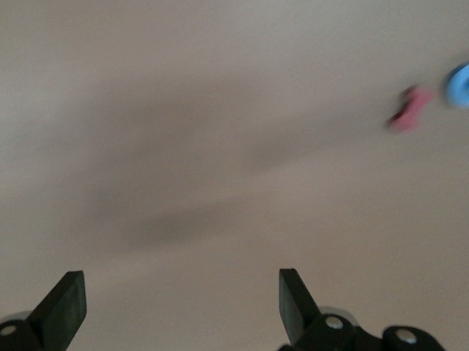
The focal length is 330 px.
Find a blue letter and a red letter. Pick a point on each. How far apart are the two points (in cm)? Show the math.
Blue letter: at (463, 82), depth ≈ 24.4 cm
Red letter: at (409, 109), depth ≈ 25.6 cm
Difference in the image plane ≈ 3.8 cm
Depth difference = 25.6 − 24.4 = 1.2 cm
Straight-line distance = √(difference in the image plane² + depth difference²) = √(3.8² + 1.2²) = 4.0 cm
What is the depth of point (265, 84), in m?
0.258
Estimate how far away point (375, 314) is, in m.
0.311
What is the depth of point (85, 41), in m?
0.255
